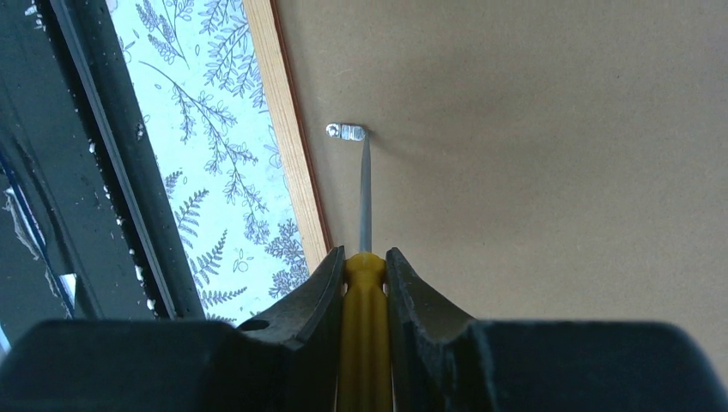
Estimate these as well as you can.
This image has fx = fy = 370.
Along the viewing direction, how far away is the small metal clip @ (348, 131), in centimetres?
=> Around 21.3 centimetres
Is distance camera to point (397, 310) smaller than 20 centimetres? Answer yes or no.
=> Yes
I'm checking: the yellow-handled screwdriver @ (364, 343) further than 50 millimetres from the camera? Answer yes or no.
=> Yes
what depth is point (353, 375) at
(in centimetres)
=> Around 9.5 centimetres
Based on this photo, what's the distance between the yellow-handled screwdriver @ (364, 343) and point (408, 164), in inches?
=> Around 5.3 inches
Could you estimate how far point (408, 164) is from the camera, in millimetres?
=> Around 217 millimetres
